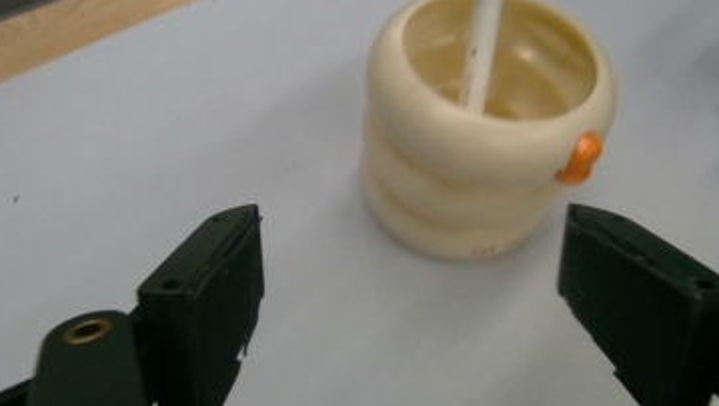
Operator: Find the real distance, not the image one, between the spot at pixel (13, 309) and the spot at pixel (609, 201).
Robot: 32.3 centimetres
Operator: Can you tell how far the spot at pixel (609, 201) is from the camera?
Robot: 25.5 centimetres
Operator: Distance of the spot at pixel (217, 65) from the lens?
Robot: 30.1 centimetres
